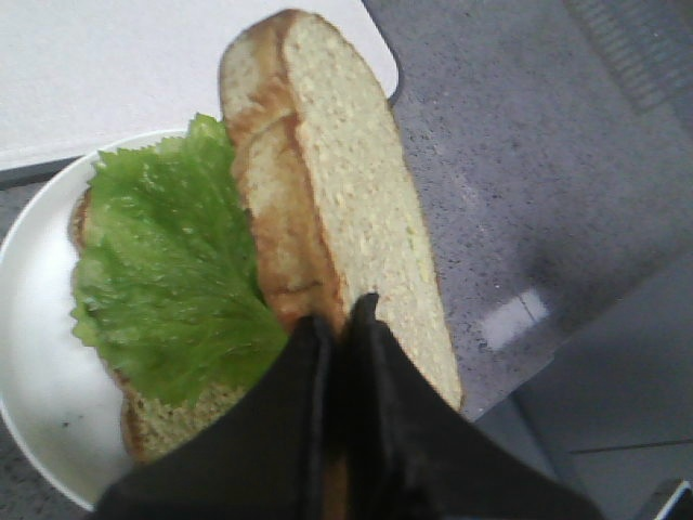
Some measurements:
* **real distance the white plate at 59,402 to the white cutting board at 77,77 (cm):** 15.7
